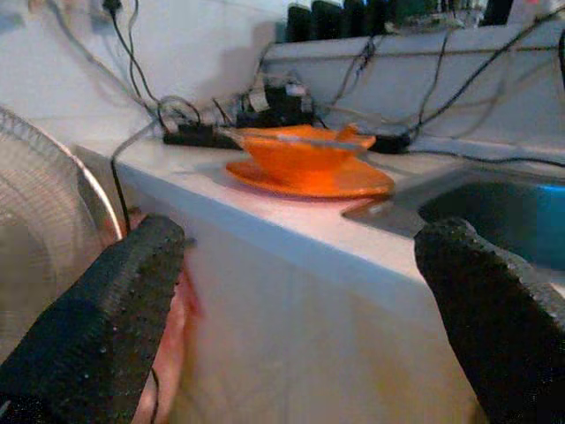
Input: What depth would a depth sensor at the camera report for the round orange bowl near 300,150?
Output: about 0.408 meters
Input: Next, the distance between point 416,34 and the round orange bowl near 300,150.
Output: about 0.447 meters
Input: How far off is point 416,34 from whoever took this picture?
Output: about 0.680 meters
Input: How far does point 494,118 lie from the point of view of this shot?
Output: about 0.636 meters
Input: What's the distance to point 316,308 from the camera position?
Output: about 0.329 meters
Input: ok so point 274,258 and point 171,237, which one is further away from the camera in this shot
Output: point 274,258
